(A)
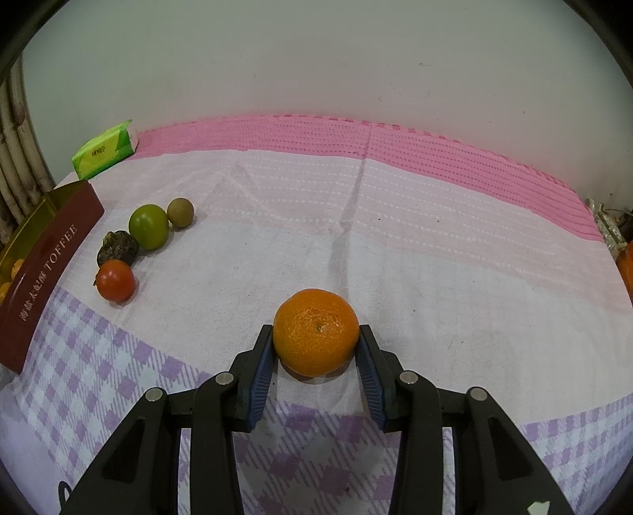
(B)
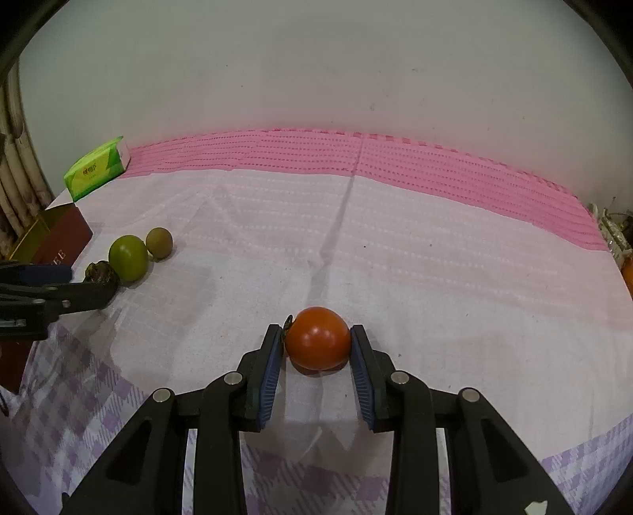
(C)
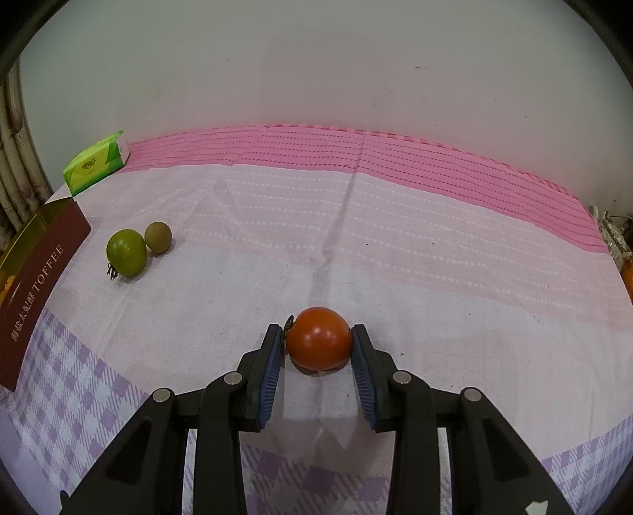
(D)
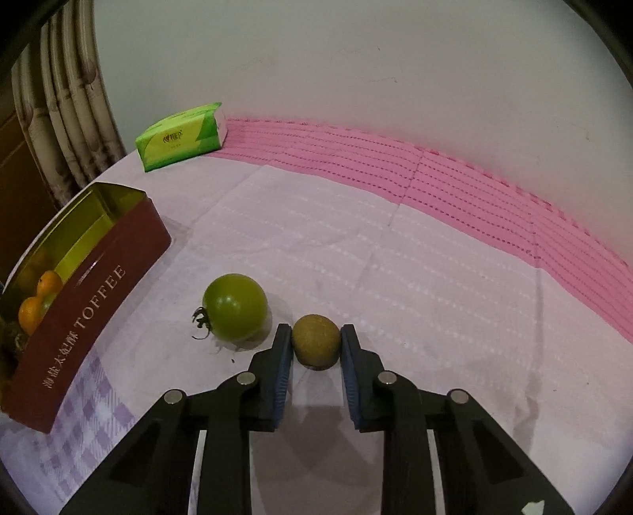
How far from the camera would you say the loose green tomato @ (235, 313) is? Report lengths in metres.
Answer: Somewhere near 0.108 m.
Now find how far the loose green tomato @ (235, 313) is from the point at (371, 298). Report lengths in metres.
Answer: Looks like 0.078 m.
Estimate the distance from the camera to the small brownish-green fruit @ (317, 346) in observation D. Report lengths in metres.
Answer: 0.106 m from the camera.
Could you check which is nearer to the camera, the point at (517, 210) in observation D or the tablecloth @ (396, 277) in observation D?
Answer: The nearer one is the tablecloth @ (396, 277) in observation D.
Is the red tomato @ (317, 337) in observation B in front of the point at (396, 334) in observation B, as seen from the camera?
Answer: Yes
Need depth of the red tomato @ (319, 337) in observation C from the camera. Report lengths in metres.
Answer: The depth is 0.103 m.
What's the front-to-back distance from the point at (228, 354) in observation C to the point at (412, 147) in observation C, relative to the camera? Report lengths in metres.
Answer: Depth difference is 0.170 m.
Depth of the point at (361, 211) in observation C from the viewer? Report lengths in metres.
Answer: I'd estimate 0.196 m.
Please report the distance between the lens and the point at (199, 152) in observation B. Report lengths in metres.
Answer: Roughly 0.316 m.
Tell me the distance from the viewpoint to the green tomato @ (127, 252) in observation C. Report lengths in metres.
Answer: Depth: 0.137 m.
